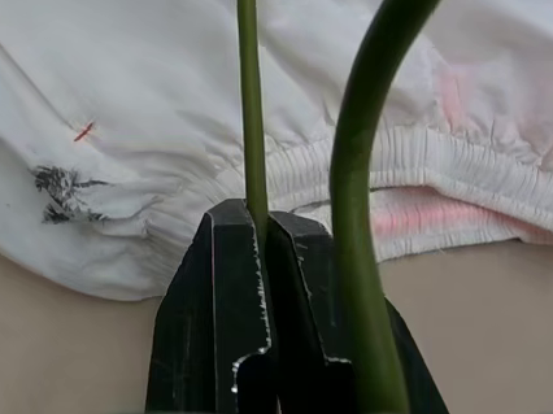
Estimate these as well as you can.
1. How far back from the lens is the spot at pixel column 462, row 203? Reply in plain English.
I'd say 24.3 cm.
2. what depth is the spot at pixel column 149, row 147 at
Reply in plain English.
That's 18.5 cm.
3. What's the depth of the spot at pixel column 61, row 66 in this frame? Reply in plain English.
I'd estimate 18.3 cm.
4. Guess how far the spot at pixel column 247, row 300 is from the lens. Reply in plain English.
Its depth is about 6.4 cm.
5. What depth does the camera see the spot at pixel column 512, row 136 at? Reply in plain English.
Close to 23.9 cm.
